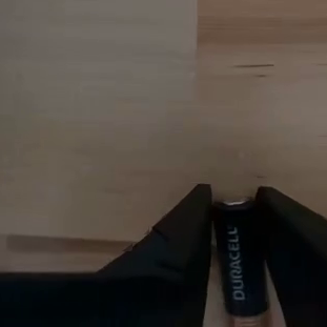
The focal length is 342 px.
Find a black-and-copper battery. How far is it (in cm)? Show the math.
Location: (233, 258)
Edges: (220, 266), (264, 261)
Apparent size = sqrt((264 - 220)^2 + (266 - 261)^2) = 44 px
Physical size: about 1.2 cm
Distance from the camera = focal length * physical size / apparent size = 342 * 1.2 / 44 = 9.3 cm
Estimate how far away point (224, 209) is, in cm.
9.2
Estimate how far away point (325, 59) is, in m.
0.099
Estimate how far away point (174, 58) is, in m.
0.101
